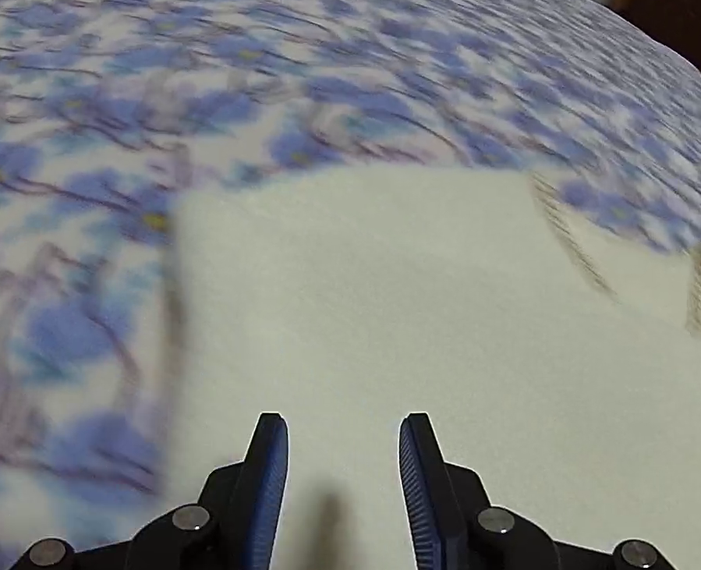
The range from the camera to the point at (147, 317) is 19.3 cm.
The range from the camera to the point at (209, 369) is 17.0 cm.
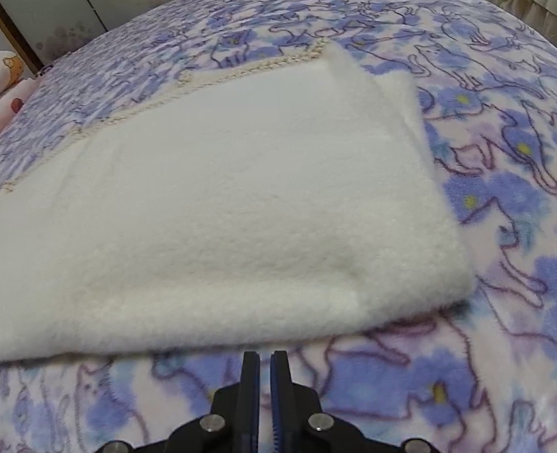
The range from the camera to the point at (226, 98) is 28.8 cm.
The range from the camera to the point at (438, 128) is 22.6 cm.
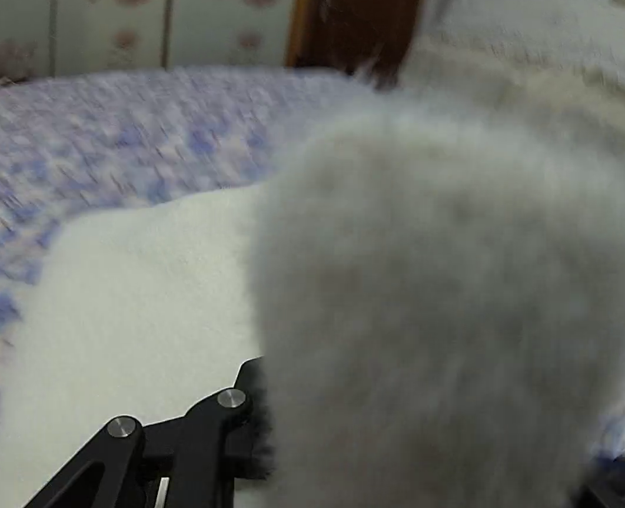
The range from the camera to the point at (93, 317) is 23.9 cm.
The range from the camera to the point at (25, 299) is 23.8 cm.
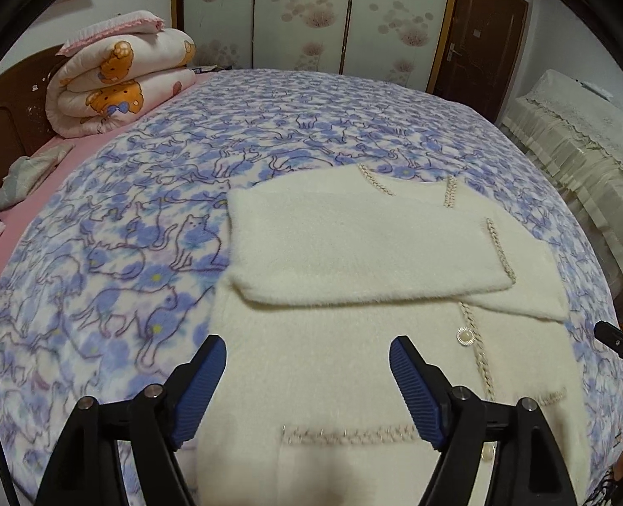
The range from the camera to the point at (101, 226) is 31.5 cm.
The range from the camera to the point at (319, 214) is 35.0 cm.
